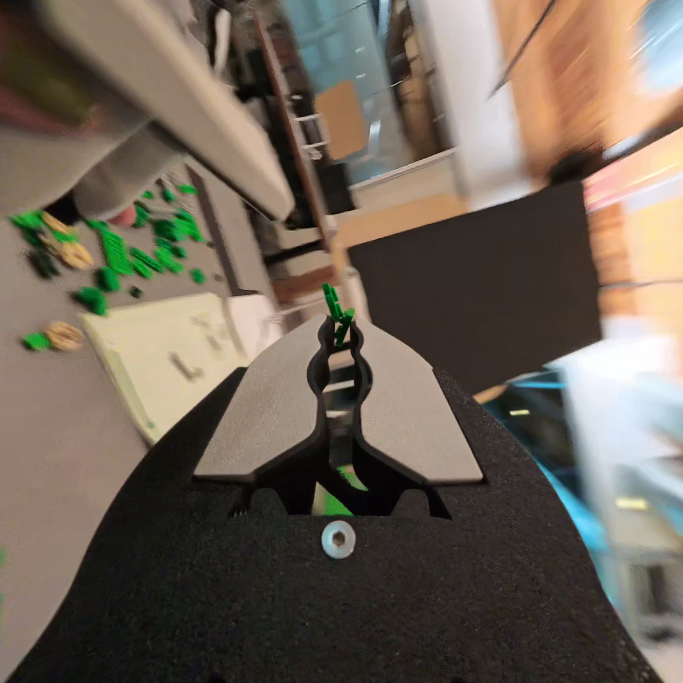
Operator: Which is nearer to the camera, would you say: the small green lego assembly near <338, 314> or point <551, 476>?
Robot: small green lego assembly near <338, 314>
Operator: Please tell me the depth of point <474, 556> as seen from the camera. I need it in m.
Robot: 0.047
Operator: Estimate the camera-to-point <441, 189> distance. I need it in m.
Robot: 3.579
